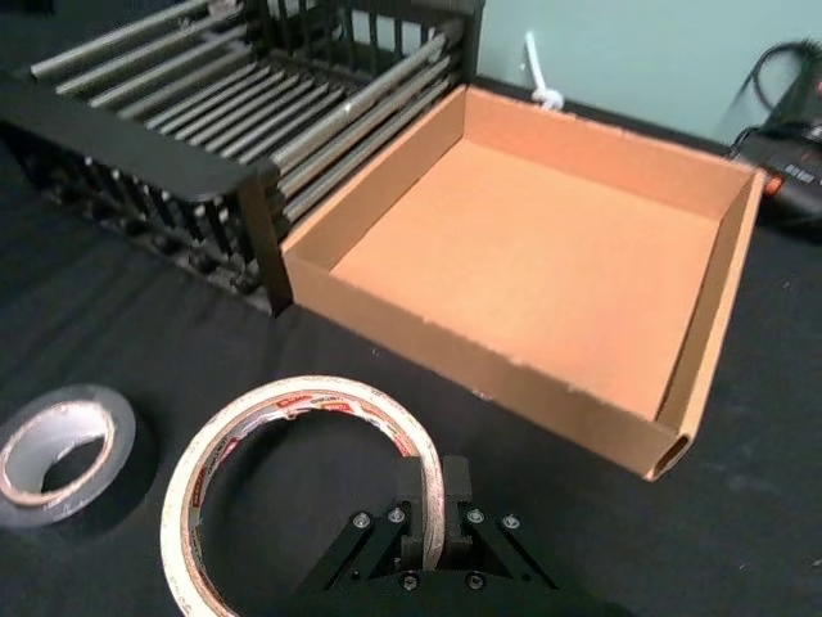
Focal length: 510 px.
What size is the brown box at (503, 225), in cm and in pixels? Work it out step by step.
True size ≈ 20.2 cm
Edges: (373, 160), (722, 335)
Size in pixels = sqrt((722 - 373)^2 + (335 - 160)^2) = 390 px
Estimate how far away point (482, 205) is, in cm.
33.3
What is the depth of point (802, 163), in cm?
29.5
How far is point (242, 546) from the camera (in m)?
0.199
